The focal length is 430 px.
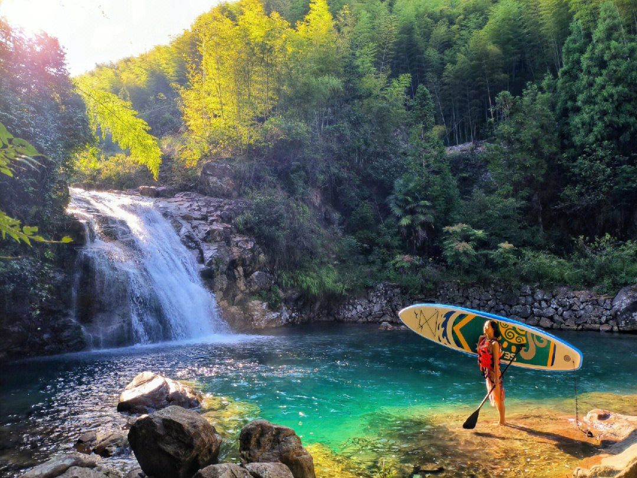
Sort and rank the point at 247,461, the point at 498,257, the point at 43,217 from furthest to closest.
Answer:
the point at 498,257
the point at 43,217
the point at 247,461

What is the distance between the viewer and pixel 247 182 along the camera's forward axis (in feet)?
58.3

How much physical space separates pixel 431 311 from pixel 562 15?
21038mm

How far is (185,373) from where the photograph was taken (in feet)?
26.8

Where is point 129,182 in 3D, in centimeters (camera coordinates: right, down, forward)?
(-865, -260, 1991)

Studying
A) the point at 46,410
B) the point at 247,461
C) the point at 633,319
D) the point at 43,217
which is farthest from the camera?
the point at 633,319

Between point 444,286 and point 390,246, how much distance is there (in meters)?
2.87

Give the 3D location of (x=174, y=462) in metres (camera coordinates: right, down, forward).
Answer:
(-1.30, 2.02, 3.93)

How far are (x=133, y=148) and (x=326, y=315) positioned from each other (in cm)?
1036

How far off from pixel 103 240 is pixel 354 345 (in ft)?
24.8

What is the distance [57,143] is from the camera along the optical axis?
10.3m

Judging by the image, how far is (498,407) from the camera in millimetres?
5342

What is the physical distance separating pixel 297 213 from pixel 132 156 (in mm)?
9193

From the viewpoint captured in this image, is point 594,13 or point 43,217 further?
point 594,13

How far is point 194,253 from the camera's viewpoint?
1382 centimetres

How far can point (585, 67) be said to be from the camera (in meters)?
17.7

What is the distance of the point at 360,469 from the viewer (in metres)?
4.34

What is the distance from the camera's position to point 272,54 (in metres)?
18.2

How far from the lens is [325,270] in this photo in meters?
16.4

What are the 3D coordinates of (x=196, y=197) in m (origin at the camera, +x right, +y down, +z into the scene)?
(-4.79, -1.63, 17.11)

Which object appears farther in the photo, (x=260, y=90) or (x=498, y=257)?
(x=260, y=90)

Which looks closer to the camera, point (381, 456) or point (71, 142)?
point (381, 456)

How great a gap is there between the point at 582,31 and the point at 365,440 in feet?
67.4
